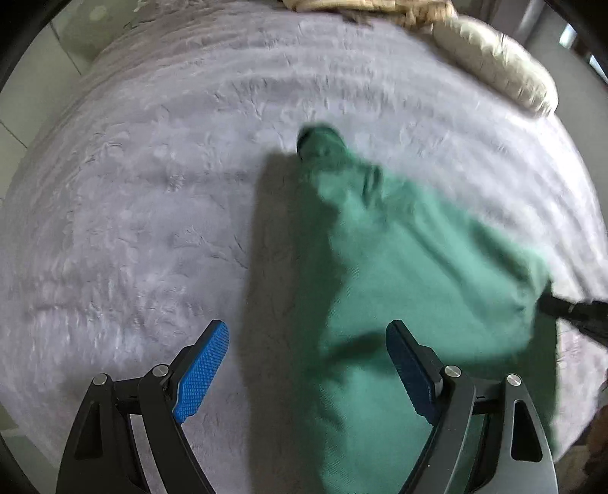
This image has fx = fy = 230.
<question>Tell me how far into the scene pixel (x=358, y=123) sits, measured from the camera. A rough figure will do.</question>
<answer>Approx. 21 centimeters.</answer>
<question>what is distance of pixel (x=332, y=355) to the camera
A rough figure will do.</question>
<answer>Approx. 12 centimeters.</answer>
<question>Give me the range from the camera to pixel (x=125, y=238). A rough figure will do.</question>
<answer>Approx. 18 centimeters.</answer>
